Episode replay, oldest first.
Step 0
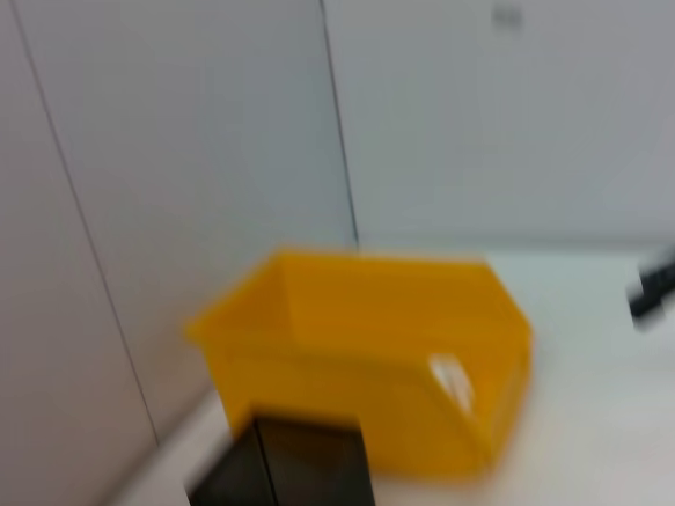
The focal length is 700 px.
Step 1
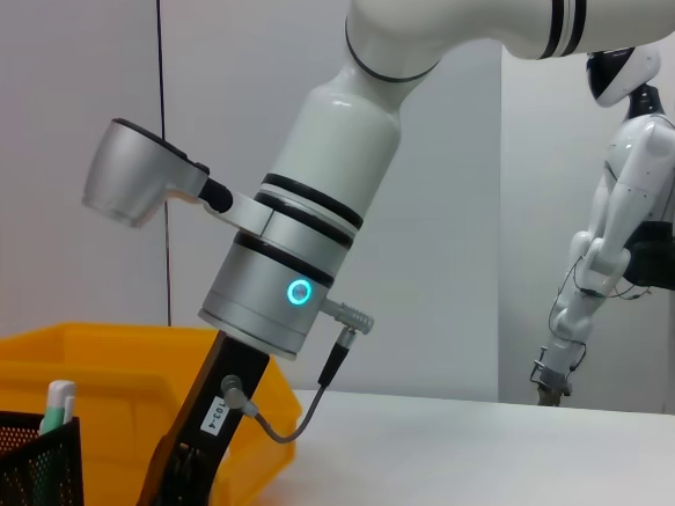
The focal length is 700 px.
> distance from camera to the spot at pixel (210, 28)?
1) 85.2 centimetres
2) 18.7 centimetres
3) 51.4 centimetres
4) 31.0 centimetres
1)
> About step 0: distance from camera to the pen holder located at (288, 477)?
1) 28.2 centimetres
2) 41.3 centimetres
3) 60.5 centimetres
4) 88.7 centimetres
2)
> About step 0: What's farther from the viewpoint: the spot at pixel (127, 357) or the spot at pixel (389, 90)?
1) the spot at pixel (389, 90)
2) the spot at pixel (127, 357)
1)
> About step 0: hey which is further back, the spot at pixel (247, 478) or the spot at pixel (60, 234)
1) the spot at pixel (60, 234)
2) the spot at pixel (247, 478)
1)
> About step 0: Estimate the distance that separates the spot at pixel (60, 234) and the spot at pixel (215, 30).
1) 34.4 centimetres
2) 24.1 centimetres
2)
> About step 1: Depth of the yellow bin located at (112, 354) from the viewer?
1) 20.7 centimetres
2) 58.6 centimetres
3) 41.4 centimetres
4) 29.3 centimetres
2)
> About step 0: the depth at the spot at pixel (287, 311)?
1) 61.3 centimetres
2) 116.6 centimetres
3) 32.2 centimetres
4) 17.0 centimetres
1)
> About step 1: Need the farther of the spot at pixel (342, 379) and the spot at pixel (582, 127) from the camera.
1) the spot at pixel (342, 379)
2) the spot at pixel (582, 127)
2)
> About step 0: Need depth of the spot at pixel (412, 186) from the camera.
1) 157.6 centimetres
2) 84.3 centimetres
2)
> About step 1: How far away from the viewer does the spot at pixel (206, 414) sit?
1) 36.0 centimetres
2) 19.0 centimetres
1)
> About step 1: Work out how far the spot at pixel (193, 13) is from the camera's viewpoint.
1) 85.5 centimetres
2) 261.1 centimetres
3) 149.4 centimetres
1)
